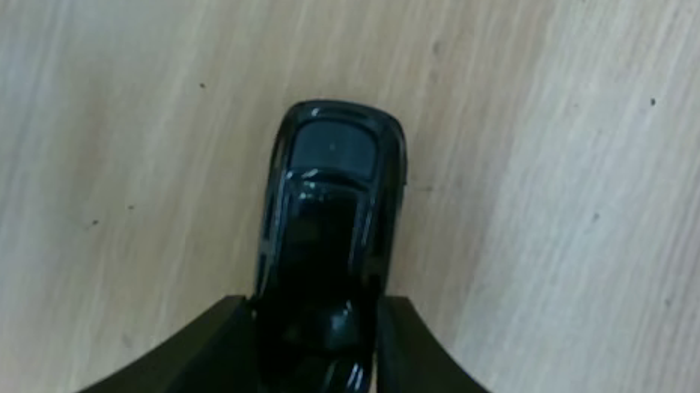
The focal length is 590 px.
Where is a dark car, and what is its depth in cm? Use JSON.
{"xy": [339, 161], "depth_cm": 11.5}
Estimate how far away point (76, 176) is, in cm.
13.1
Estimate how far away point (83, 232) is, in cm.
13.2
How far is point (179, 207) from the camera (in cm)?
13.3
